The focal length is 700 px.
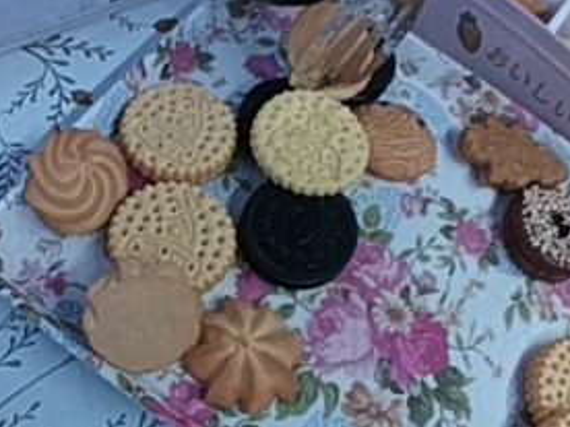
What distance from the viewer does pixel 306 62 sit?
0.291m

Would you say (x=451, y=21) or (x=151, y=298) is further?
(x=451, y=21)

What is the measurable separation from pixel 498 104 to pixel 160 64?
15.9 centimetres

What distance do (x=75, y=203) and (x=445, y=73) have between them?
18.4 cm

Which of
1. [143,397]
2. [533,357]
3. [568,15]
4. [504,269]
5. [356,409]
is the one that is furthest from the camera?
[568,15]

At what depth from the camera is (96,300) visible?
8.92 inches

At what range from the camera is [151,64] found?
29.3 centimetres

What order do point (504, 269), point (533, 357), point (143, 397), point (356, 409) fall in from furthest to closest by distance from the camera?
point (504, 269), point (533, 357), point (356, 409), point (143, 397)

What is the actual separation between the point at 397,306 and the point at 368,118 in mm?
85

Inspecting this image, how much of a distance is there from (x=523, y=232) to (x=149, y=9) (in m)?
0.201

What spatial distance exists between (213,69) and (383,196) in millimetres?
95

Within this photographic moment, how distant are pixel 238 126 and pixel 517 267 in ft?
0.444

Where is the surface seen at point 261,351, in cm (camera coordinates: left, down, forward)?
(0.8, 4.9, 24.4)

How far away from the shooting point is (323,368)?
25.9 centimetres

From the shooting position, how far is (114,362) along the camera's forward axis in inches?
9.23

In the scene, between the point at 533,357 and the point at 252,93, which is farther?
the point at 252,93

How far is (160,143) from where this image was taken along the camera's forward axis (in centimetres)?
27.5

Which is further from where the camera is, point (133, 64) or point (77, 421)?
point (133, 64)

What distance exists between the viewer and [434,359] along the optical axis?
0.270 m

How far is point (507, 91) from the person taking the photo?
1.097 ft

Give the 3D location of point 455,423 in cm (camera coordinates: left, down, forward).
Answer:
(-6.7, 8.1, 26.0)

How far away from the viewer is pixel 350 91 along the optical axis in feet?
0.977

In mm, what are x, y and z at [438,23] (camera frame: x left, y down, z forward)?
(-76, -94, 335)
